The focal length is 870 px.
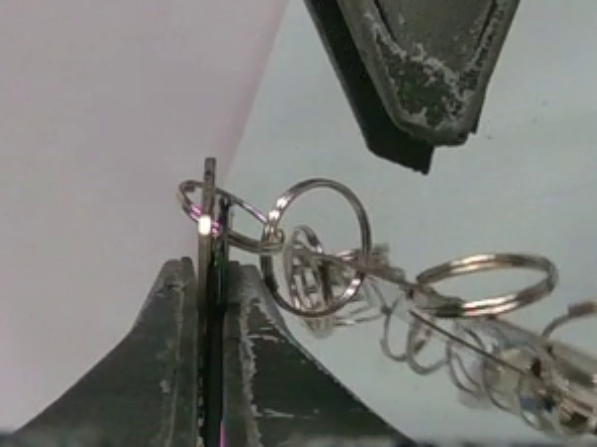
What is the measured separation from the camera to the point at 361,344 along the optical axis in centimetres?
58.9

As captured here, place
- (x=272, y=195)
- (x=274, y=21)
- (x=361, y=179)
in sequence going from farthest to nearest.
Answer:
(x=274, y=21) → (x=272, y=195) → (x=361, y=179)

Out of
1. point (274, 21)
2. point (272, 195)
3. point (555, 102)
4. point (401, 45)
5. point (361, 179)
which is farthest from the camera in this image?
point (274, 21)

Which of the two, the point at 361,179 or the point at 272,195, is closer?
the point at 361,179

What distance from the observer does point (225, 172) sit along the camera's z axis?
0.827 meters

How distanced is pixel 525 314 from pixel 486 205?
0.277ft

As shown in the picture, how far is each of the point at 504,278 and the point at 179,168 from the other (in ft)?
1.229

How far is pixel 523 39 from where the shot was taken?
59.2cm

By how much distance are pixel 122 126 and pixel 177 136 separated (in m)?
0.057

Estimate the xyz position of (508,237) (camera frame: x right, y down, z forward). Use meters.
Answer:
(0.124, 0.008, 0.531)

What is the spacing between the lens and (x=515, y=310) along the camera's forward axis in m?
0.499

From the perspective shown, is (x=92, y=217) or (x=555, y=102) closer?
(x=555, y=102)

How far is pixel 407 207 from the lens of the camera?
1.995ft

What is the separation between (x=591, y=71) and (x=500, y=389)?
0.650 feet

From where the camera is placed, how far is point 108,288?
75.5 cm

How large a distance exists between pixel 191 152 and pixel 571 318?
1.436 ft

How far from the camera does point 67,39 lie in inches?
29.20

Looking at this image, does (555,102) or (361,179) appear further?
(361,179)

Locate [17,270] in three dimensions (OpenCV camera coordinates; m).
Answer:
(-0.233, 0.038, 0.707)

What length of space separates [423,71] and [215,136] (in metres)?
0.692

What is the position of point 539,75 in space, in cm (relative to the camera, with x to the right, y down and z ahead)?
(15.3, -9.5, 56.6)

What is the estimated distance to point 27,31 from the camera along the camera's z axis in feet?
2.362

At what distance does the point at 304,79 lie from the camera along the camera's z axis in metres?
0.787
